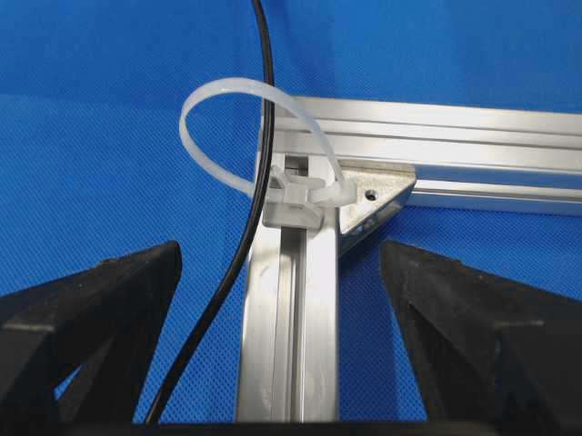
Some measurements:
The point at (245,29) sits 0.285 metres from the camera.
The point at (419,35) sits 0.288 metres from the camera.
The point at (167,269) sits 0.143 metres from the camera.
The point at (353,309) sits 0.208 metres from the camera.
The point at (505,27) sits 0.293 metres from the camera.
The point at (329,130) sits 0.215 metres from the camera.
